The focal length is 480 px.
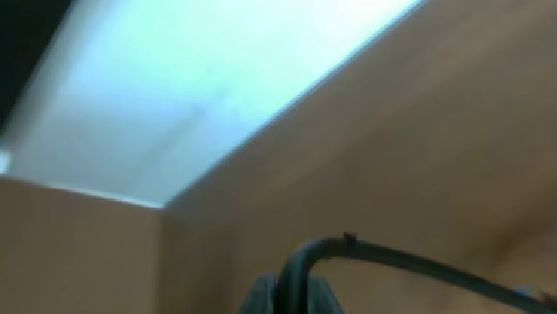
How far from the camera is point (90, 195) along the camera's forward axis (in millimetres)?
1125

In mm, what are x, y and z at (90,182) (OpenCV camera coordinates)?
(-420, 55, 1104)

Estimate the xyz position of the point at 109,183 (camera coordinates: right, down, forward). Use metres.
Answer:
(-0.381, 0.059, 1.116)

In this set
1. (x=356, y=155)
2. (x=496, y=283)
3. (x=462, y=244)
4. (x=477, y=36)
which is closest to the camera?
(x=496, y=283)

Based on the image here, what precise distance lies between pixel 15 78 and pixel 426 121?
2.520 feet

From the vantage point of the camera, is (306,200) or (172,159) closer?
(306,200)

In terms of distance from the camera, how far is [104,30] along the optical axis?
714mm

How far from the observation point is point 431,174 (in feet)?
1.979

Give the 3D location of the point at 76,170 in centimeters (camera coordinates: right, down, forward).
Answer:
(-43.1, 2.7, 105.5)

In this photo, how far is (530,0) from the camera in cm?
54.7

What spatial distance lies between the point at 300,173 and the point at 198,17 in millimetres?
300

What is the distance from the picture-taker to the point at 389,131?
0.678 meters

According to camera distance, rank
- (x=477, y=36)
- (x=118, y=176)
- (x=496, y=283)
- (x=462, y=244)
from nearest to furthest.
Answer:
(x=496, y=283), (x=462, y=244), (x=477, y=36), (x=118, y=176)

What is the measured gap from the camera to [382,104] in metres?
0.703

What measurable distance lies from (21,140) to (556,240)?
910mm

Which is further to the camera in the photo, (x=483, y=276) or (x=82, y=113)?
(x=82, y=113)

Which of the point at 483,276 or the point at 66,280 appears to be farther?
the point at 66,280

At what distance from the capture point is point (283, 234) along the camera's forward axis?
80.9 cm

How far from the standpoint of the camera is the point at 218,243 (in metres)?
0.967

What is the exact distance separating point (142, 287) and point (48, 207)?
26.8 cm

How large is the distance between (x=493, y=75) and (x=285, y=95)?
40.0cm

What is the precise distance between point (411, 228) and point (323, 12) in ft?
1.105

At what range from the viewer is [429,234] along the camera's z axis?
0.585 metres
